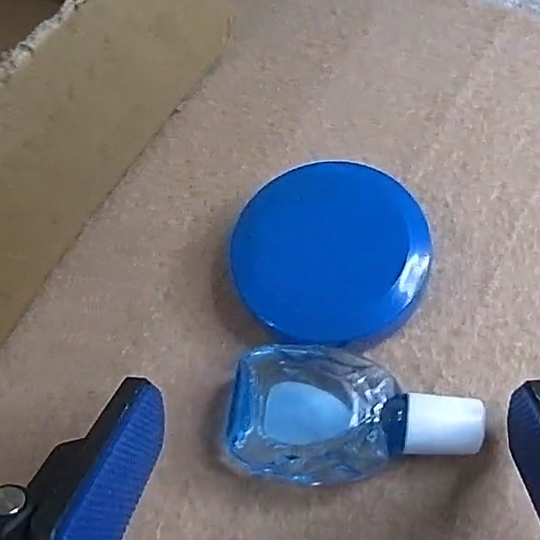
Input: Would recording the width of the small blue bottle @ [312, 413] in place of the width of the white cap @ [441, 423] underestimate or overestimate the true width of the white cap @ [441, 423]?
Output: Overestimate
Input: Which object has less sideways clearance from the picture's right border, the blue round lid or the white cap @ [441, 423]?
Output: The white cap
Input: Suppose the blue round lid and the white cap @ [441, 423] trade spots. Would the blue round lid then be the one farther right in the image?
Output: Yes
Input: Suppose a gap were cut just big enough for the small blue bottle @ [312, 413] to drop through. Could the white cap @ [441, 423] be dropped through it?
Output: Yes
